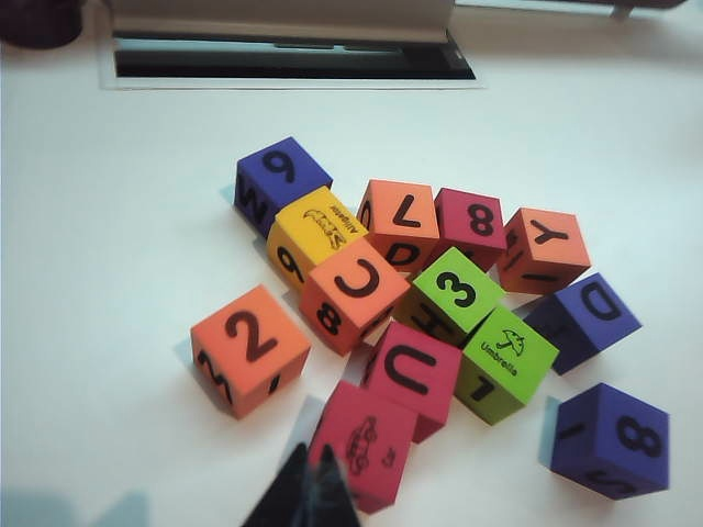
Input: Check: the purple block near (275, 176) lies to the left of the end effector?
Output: Yes
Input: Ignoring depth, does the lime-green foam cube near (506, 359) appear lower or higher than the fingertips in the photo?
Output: The lime-green foam cube near (506, 359) is higher in the photo.
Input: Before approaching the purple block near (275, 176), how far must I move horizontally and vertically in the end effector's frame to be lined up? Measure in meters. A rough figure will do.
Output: Move 0.06 meters to the left and 0.04 meters down.
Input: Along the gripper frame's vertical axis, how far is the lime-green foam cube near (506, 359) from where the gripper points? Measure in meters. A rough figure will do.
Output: Shift 0.13 meters down.
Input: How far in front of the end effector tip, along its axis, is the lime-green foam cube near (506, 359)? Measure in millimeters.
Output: Approx. 191 millimeters.
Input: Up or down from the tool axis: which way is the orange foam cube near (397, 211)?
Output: Move the gripper down.
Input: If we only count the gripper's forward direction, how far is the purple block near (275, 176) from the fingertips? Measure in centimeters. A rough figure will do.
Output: 28 centimeters ahead.
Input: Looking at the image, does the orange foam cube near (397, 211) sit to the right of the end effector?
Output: Yes
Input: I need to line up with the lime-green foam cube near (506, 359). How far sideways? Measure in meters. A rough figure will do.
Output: About 0.10 meters to the right.
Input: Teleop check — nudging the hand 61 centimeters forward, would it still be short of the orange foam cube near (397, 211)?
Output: No
